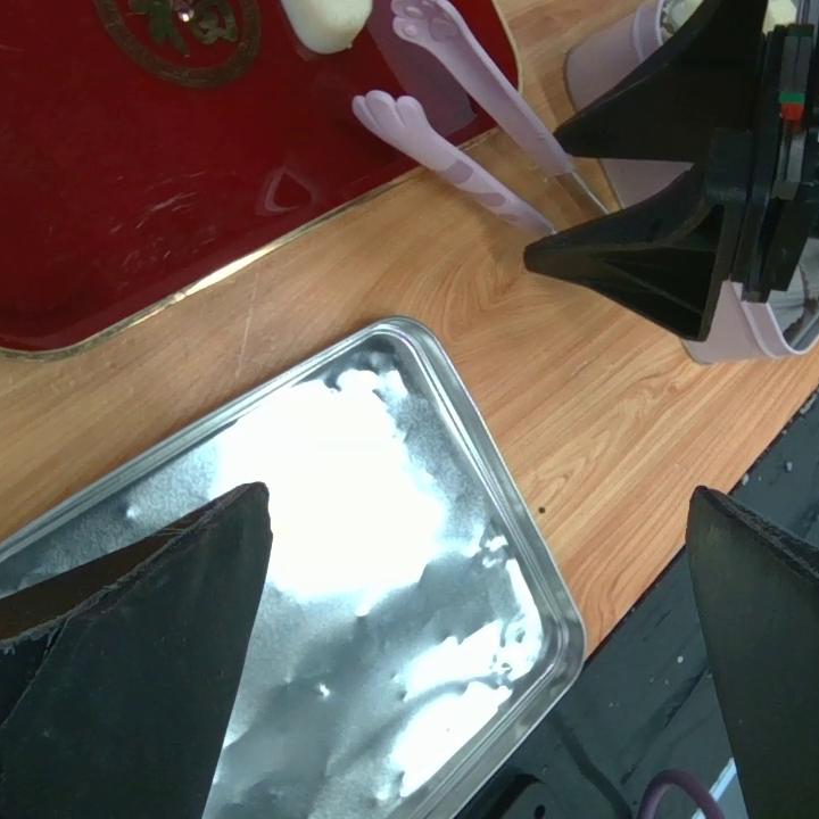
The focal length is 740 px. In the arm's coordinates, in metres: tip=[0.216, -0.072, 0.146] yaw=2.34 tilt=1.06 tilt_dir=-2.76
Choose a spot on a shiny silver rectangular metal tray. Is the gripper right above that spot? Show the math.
Shiny silver rectangular metal tray: at (325, 512)
Going straight down, the gripper lands at: (264, 488)
Offset right in the picture ~ 0.023 m
Offset up in the picture ~ -0.009 m
Picture right, in the arm's axes = (cos(yaw), sin(yaw)) = (cos(2.34), sin(2.34)) = (-0.696, 0.718)
Picture up, in the arm's axes = (-sin(yaw), cos(yaw)) = (-0.718, -0.696)
Move = offset right * picture right + offset up * picture up = 0.023 * (-0.696, 0.718) + (-0.009) * (-0.718, -0.696) = (-0.010, 0.023) m
New position = tip + move = (0.216, -0.072) + (-0.010, 0.023) = (0.206, -0.049) m
Distance to move = sqrt((-0.010)**2 + 0.023**2) = 0.025 m
Lined up (within 0.02 m)? 0.025 >= 0.02, so no
